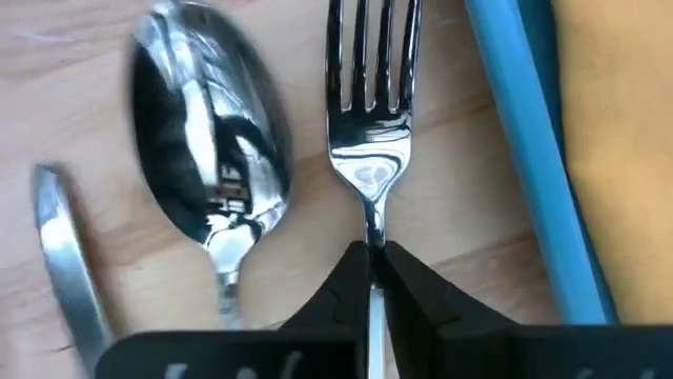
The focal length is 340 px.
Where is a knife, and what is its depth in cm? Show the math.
Position in the image: (68, 262)
Endpoints: (48, 275), (87, 264)
Span in pixels = sqrt((87 - 48)**2 + (275 - 264)**2) = 41 px
True span ~ 1.2 cm
Distance from the camera = focal length * true span / span in pixels = 340 * 1.2 / 41 = 10.0 cm
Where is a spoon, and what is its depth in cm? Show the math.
Position in the image: (210, 199)
Endpoints: (146, 177), (284, 125)
Span in pixels = sqrt((284 - 146)**2 + (177 - 125)**2) = 147 px
True span ~ 4.1 cm
Distance from the camera = focal length * true span / span in pixels = 340 * 4.1 / 147 = 9.5 cm
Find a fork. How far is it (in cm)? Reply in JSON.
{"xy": [368, 126], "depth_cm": 9.7}
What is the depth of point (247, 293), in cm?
10.7
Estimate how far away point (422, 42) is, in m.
0.096
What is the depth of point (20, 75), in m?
0.088
